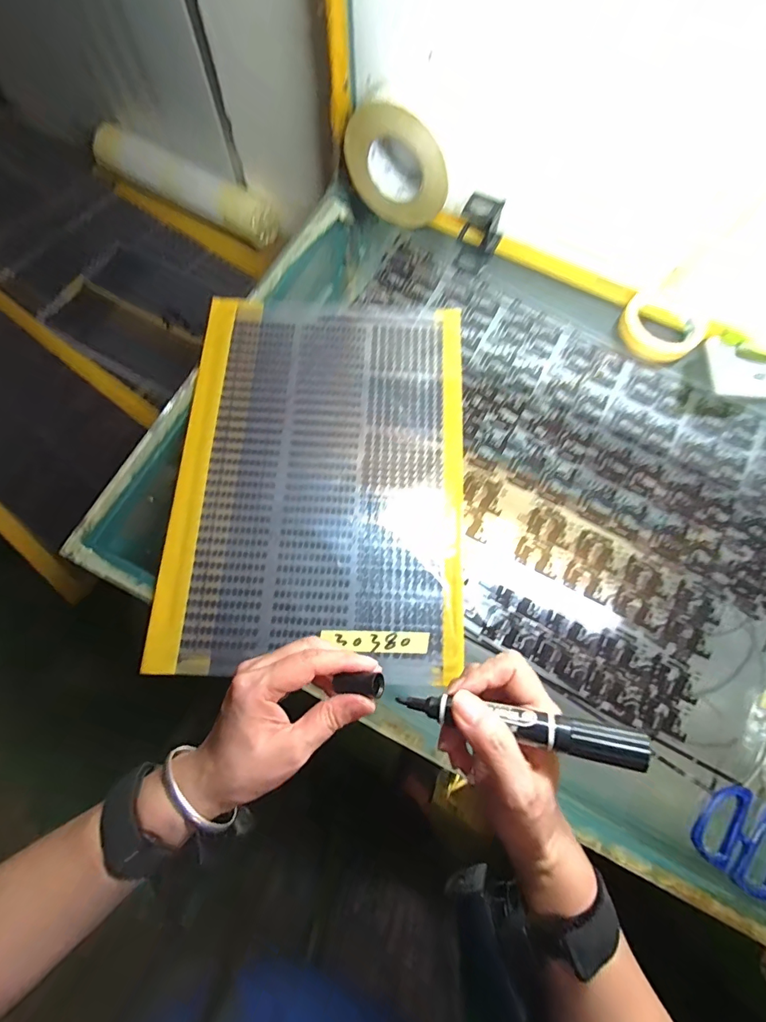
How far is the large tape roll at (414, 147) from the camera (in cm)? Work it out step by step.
Endpoints: (394, 103), (394, 226)
Physical span ≈ 15.4 cm
Span in pixels = 226 - 103 = 123 px
Focal length ≈ 440 px
Distance from the camera = focal length * physical span / span in pixels = 440 * 15.4 / 123 = 55.1 cm
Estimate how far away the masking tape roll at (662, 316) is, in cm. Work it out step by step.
Endpoints: (622, 311), (696, 348)
Physical span ≈ 10.6 cm
Span in pixels = sqrt((696 - 622)^2 + (348 - 311)^2) = 83 px
Distance from the camera = focal length * physical span / span in pixels = 440 * 10.6 / 83 = 56.2 cm
